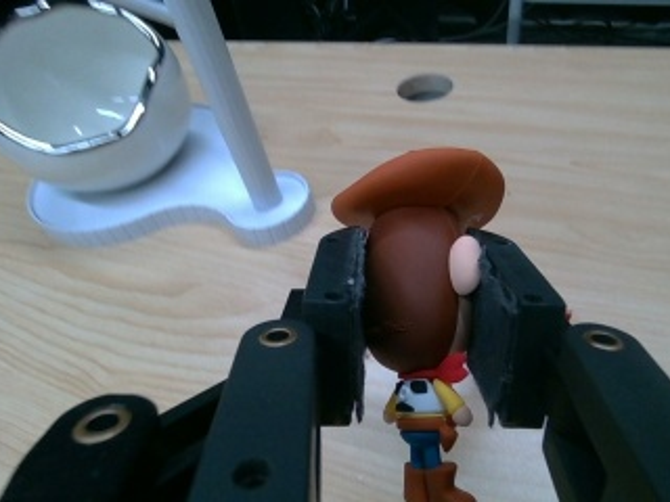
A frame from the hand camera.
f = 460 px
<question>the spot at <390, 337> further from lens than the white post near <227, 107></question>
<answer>No.</answer>
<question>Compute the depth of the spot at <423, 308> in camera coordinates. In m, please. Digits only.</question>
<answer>0.090</answer>
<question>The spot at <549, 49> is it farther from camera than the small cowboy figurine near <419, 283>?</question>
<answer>Yes.</answer>
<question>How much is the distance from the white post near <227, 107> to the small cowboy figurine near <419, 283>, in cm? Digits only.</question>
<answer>20.2</answer>
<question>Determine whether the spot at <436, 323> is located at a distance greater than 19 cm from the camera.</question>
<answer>No.</answer>
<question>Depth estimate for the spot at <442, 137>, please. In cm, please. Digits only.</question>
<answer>34.4</answer>
